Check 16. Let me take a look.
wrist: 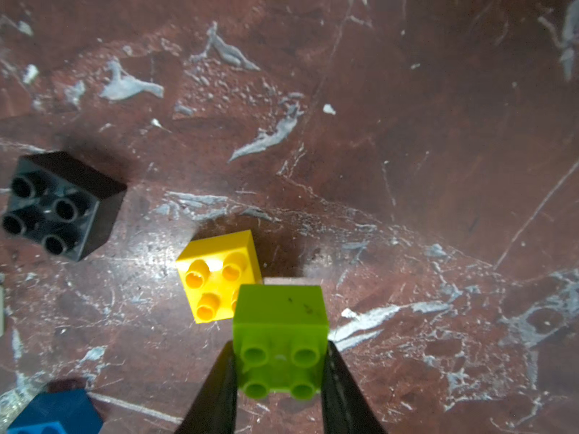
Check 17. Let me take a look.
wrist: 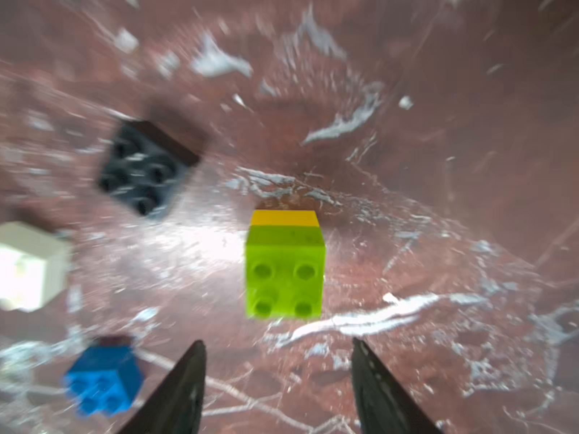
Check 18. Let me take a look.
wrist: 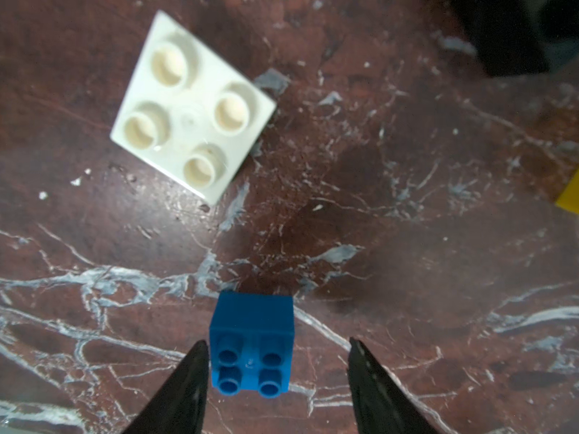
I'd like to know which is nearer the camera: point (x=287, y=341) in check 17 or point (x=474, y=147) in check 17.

point (x=474, y=147) in check 17

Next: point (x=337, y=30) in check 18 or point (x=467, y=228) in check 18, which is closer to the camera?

point (x=337, y=30) in check 18

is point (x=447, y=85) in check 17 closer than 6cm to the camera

no

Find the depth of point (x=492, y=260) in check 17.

roughly 14cm

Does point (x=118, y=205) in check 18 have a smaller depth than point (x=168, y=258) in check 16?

yes

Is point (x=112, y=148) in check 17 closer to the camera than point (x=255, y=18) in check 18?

no

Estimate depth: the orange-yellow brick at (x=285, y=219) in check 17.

roughly 12cm

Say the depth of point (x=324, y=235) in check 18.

roughly 10cm

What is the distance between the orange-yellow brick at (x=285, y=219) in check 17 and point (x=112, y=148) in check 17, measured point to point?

roughly 8cm

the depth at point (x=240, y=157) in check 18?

roughly 6cm

